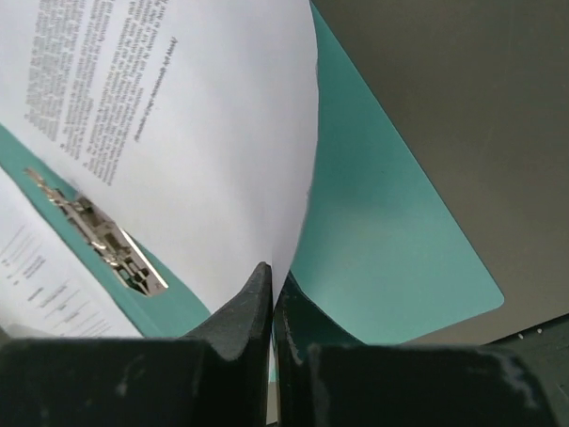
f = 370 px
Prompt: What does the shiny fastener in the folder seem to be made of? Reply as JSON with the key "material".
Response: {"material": "metal"}

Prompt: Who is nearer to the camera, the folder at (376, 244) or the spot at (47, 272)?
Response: the folder at (376, 244)

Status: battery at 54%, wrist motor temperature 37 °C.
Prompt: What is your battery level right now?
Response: My battery is at 54%.

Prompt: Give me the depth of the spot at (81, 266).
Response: 31.8 centimetres

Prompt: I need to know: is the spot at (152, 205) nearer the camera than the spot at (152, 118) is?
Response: no

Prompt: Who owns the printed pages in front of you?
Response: Can't tell from the photo

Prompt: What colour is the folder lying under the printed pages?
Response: Teal green

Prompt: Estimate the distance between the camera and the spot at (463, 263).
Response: 19.4 centimetres

